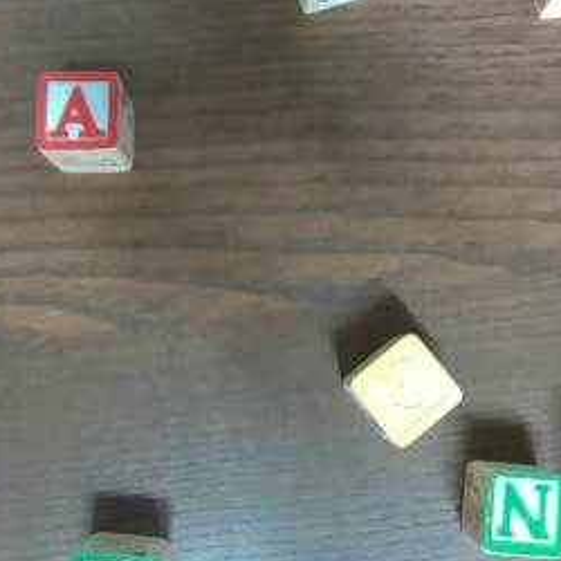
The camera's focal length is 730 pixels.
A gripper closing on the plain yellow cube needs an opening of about 32mm.
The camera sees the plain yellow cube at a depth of 260mm.
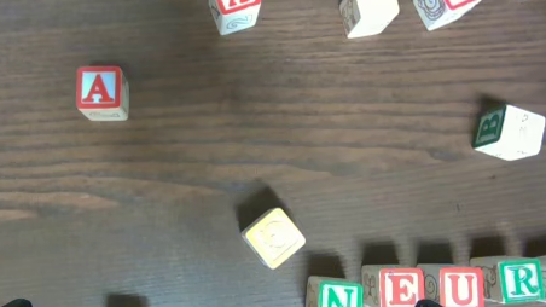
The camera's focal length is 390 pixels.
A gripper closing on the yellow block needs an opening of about 33mm.
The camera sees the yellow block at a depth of 260mm.
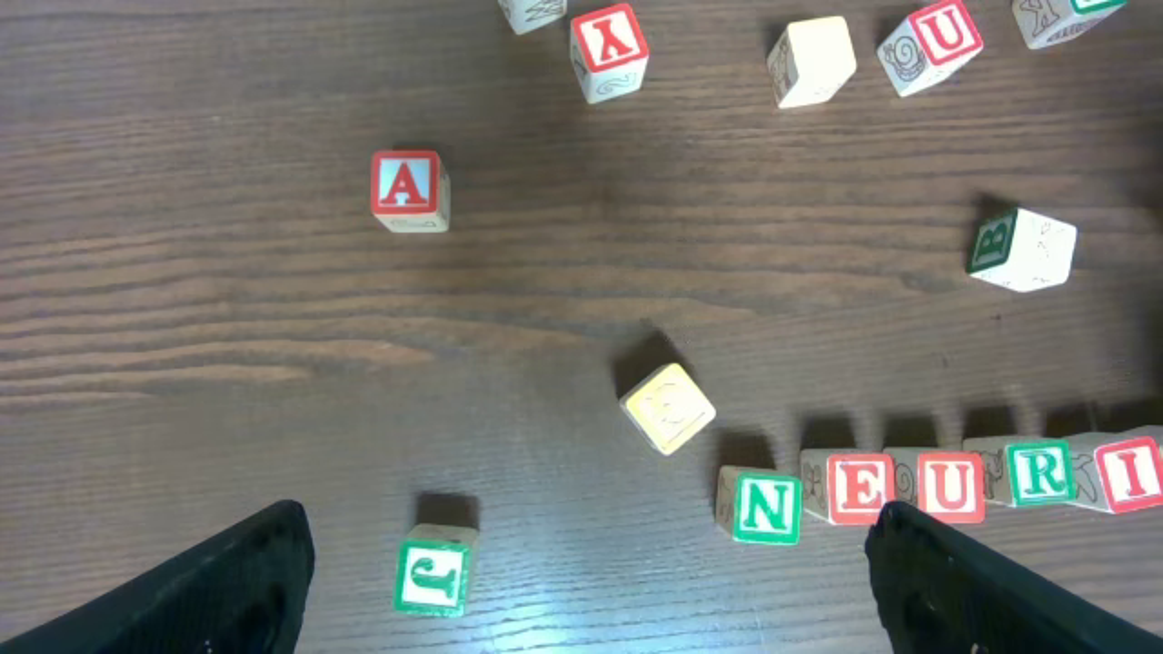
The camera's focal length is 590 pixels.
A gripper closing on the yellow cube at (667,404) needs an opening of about 32mm.
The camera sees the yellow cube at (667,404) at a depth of 261mm.
